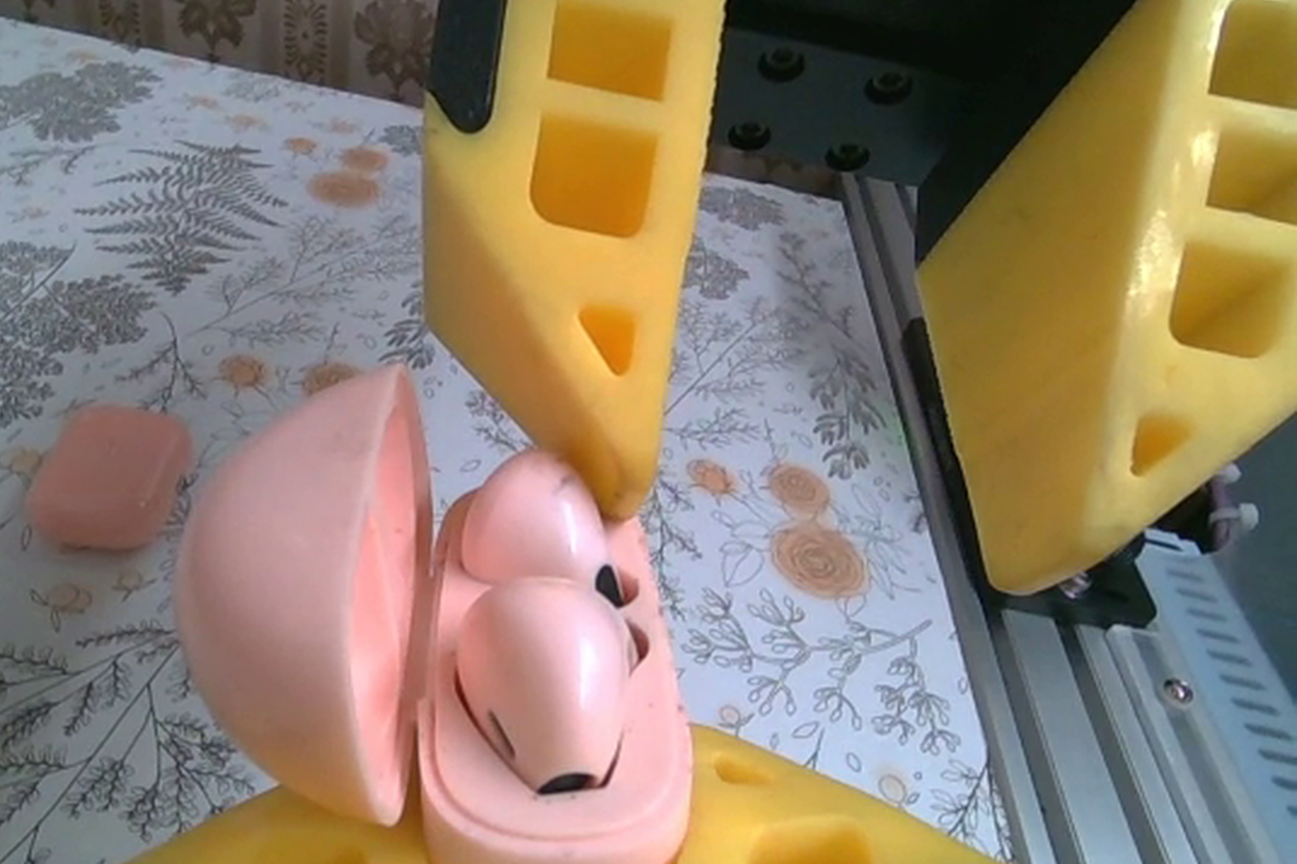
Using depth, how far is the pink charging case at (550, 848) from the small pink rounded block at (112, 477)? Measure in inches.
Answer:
11.5 inches
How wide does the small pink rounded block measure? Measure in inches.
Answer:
1.8 inches
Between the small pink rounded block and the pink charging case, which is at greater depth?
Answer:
The small pink rounded block
